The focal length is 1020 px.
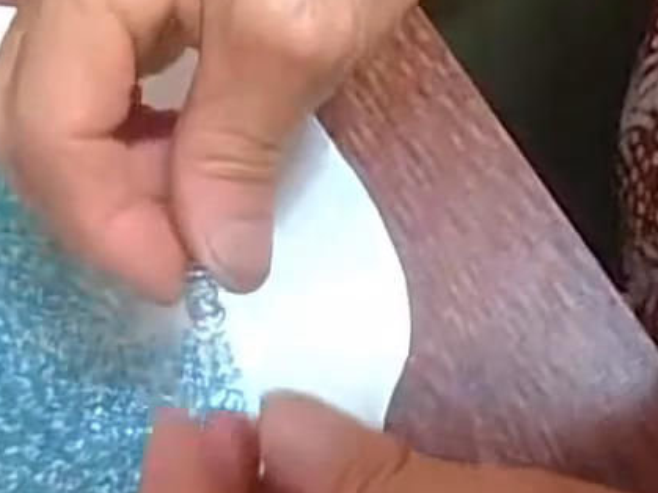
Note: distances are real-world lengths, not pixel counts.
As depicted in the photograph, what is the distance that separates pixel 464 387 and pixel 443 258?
39 mm

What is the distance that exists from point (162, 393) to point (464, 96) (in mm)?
125

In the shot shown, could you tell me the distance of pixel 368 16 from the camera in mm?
198

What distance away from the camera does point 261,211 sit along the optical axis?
0.216 metres

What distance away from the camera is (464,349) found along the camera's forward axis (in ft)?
0.957

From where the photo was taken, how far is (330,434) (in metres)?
0.204

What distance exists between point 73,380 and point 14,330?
0.072ft

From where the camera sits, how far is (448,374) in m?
0.289

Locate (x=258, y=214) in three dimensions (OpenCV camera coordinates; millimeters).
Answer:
(-15, -7, 216)

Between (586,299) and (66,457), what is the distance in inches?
5.87

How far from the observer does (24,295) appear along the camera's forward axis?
0.928ft

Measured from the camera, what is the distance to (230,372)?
0.276 meters

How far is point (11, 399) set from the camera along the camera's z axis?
10.56 inches

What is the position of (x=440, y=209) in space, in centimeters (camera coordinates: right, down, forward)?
(3.3, -1.1, 30.4)

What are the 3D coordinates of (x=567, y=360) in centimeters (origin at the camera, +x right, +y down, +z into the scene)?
(6.7, 3.2, 28.7)

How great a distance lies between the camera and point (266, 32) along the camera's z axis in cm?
19.2
